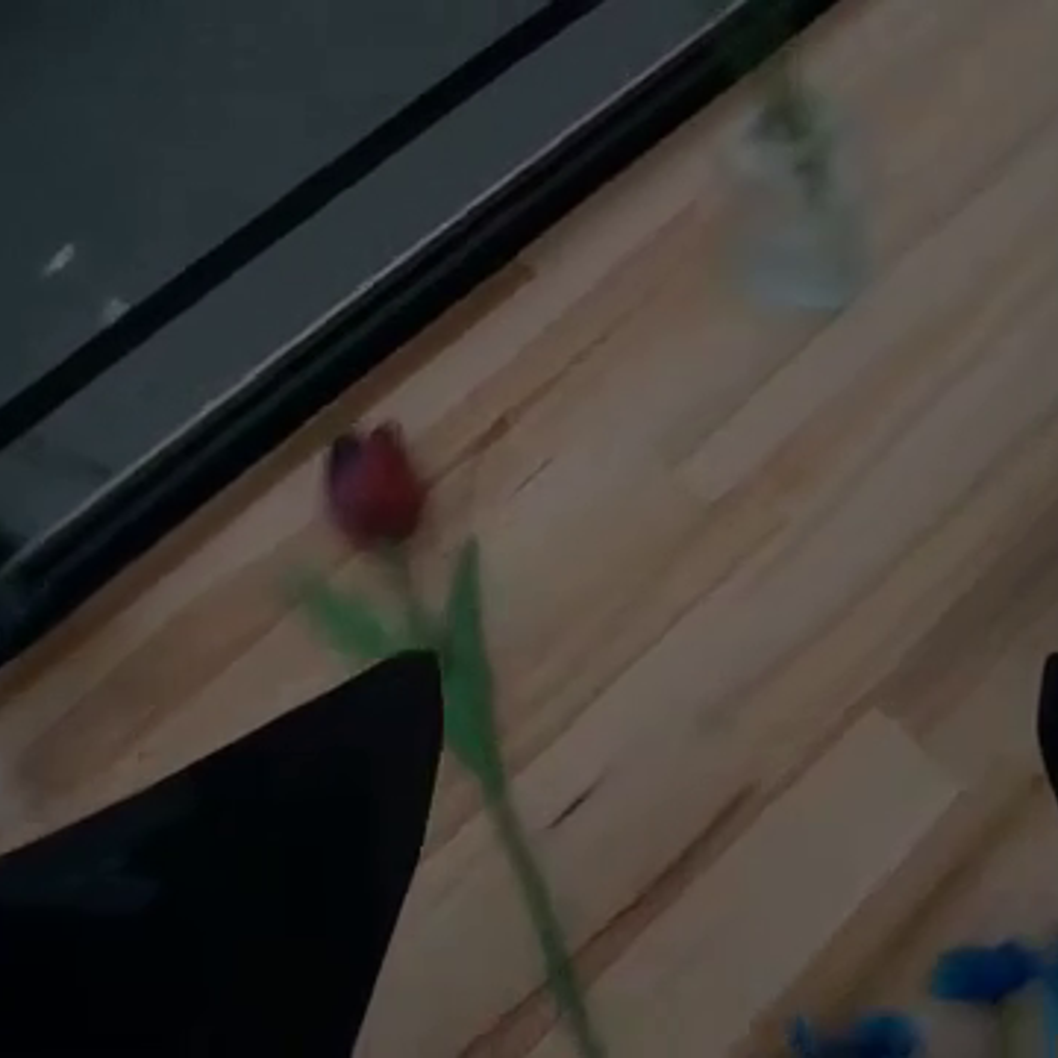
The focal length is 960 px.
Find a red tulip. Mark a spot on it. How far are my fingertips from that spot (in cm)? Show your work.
Where the fingertips would meet: pixel (750, 705), depth ≈ 11.0 cm
Red tulip: pixel (377, 495), depth ≈ 36.3 cm
Ahead = object depth − fingertip depth = 36.3 − 11.0 = 25.3 cm
Right of the fingertips ≈ -11.8 cm
Down from the fingertips ≈ -3.6 cm
Straight-line distance = √(ahead² + right² + down²) = √(25.3² + (-11.8)² + (-3.6)²) = 28.1 cm
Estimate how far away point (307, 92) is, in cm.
172.3
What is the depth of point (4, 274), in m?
1.609
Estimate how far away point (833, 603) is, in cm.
35.5
